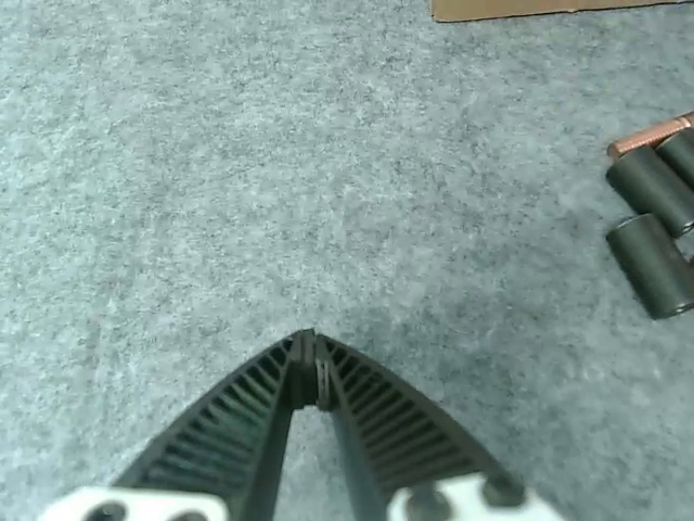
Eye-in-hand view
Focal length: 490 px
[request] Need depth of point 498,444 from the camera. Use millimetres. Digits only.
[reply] 159
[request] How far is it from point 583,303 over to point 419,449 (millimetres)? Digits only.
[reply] 118
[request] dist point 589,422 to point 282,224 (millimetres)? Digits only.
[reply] 130
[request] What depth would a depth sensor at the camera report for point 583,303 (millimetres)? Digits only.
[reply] 177
